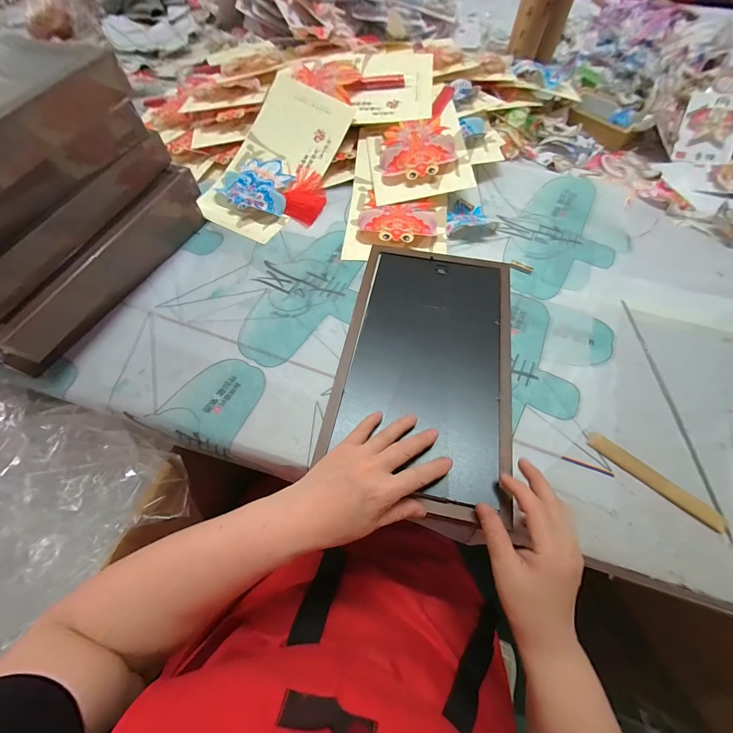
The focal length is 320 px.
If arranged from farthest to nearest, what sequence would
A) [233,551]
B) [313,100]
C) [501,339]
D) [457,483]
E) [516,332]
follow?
1. [313,100]
2. [516,332]
3. [501,339]
4. [457,483]
5. [233,551]

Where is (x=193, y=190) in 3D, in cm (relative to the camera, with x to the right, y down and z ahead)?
(-28.4, -28.9, 53.0)

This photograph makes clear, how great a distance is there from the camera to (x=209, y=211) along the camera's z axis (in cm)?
56.2

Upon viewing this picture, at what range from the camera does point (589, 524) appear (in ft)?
1.149

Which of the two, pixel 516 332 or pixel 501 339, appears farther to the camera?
pixel 516 332

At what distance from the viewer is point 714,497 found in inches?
13.96

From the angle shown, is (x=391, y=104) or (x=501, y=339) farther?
(x=391, y=104)

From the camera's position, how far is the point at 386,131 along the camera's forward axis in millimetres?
610

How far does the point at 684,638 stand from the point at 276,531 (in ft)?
2.025

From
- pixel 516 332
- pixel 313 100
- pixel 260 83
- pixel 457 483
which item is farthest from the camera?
pixel 260 83

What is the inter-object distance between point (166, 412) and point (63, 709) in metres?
0.266

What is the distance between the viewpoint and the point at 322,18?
2.730ft

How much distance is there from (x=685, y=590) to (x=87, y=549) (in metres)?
0.695

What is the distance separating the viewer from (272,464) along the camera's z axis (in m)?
0.382

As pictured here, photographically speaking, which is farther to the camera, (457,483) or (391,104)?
(391,104)

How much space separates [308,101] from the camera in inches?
23.80

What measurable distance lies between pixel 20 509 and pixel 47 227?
38.4 cm

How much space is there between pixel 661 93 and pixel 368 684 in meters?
1.061

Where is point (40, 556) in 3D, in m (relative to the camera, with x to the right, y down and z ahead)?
(-0.481, 0.280, 0.477)

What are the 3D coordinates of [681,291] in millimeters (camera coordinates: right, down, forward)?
(490, -116, 503)

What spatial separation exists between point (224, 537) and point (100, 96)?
54.5 centimetres

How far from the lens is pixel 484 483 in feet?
1.032

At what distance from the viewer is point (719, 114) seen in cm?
66.7
